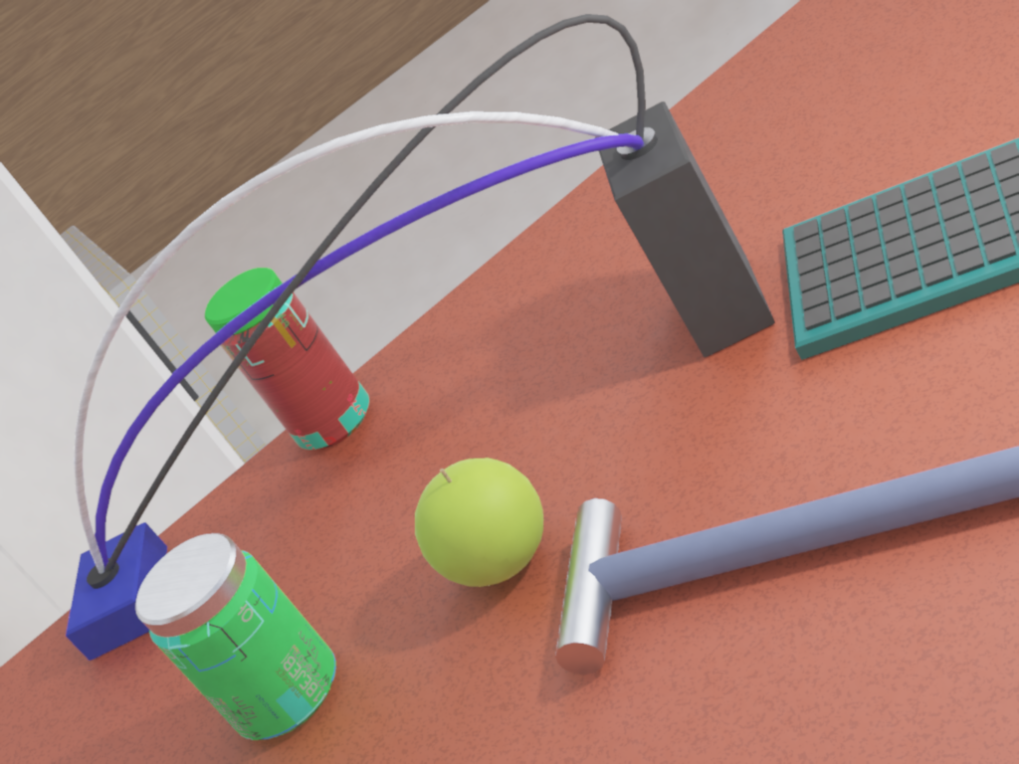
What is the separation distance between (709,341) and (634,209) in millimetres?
111

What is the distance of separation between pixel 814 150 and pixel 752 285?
194 millimetres

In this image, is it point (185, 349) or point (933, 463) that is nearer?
point (933, 463)

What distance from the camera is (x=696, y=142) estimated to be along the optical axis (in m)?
1.29

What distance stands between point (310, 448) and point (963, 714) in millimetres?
579

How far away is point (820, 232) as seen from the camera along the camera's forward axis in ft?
3.59

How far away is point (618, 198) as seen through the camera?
1007 millimetres

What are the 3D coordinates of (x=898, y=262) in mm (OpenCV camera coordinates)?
(237, -73, 1025)

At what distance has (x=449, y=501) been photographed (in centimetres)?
97.6

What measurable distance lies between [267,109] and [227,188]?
216 mm

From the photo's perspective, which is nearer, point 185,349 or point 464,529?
point 464,529

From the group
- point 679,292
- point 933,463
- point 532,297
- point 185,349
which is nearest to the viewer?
point 933,463

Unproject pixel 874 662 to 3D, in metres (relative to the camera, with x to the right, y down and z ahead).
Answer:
(0.179, 0.138, 0.825)

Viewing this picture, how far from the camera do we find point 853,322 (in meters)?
1.01

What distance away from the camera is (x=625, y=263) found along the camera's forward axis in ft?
3.98

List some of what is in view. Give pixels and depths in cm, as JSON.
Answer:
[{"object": "jar", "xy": [291, 363], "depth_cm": 117.5}]

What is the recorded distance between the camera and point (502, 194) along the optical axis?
3.45 meters

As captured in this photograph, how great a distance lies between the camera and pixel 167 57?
3.96 meters
